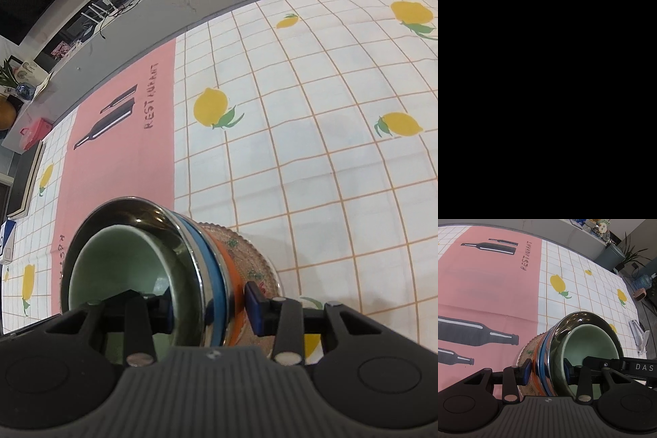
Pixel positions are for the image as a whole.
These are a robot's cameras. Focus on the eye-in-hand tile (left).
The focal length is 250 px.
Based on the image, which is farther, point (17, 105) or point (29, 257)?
point (17, 105)

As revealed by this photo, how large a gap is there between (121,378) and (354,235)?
20.2 centimetres

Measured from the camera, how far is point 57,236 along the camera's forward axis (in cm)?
40.7

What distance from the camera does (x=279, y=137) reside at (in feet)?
0.813

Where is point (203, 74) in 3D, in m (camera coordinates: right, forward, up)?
(-0.022, 0.329, 0.214)

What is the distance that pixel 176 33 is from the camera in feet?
3.883

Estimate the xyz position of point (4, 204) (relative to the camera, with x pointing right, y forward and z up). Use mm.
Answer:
(-2277, 1963, 175)

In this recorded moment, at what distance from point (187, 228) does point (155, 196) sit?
19.6 cm

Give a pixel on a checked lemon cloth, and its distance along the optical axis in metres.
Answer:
(319, 168), 0.221 metres

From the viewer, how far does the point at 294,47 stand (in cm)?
26.9

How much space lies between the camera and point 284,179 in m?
0.234

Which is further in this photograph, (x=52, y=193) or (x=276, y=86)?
(x=52, y=193)

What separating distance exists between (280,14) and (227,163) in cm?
29.1

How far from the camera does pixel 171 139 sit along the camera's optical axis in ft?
1.048

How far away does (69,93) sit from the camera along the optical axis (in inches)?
58.11

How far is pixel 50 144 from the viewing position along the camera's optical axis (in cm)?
55.7

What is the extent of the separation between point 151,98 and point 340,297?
0.383 m

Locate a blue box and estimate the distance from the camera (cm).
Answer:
(6, 243), 52.3 cm
